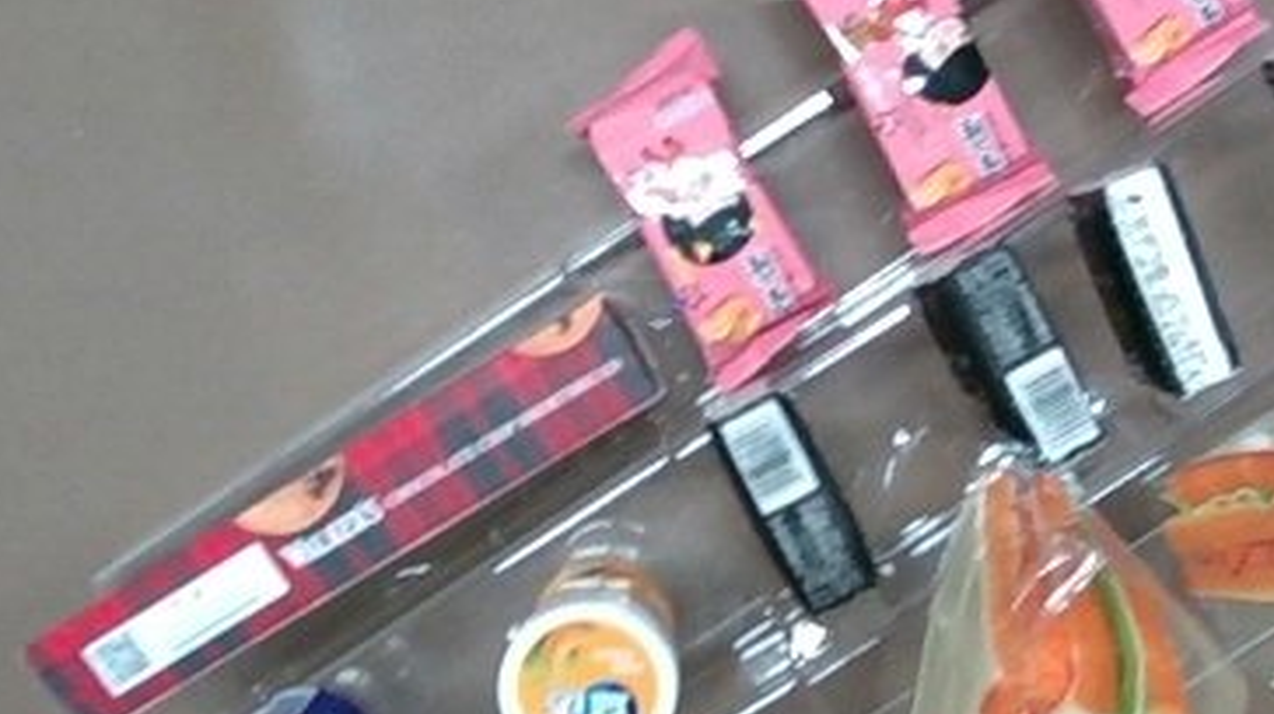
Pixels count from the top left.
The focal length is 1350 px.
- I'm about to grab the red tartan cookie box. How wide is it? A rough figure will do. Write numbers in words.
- four centimetres
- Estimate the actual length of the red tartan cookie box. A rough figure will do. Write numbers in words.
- twenty-three centimetres
